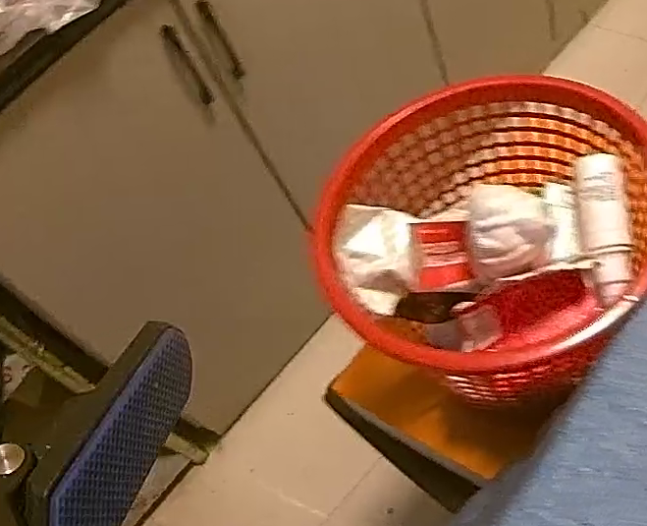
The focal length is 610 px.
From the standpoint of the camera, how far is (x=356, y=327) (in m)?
0.301

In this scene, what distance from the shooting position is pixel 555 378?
0.995ft

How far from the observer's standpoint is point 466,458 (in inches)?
16.47

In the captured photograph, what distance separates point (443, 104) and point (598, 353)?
19.5 centimetres

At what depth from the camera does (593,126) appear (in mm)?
342

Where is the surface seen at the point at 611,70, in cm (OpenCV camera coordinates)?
(68.7, -45.3, 127.5)

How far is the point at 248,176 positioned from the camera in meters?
0.885

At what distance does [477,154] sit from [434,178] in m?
0.035

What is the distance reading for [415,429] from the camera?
1.464 ft

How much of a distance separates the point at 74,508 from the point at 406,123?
0.343 metres

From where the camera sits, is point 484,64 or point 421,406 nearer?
point 421,406

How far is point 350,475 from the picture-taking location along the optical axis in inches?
39.90

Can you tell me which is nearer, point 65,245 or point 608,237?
point 608,237

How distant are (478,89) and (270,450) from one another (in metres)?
0.885

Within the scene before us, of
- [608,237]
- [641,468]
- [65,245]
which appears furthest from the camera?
[65,245]

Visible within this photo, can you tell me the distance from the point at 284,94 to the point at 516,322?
0.612 m

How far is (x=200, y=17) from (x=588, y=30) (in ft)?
3.674

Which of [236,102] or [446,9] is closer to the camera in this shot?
[236,102]

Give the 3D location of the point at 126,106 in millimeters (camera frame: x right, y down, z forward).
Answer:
(-248, -180, 697)

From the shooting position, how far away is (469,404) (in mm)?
433

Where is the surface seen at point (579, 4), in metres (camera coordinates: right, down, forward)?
(0.638, -0.644, 1.317)

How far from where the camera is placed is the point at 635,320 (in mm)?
252

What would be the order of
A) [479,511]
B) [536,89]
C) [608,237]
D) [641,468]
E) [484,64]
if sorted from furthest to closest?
[484,64]
[536,89]
[608,237]
[479,511]
[641,468]
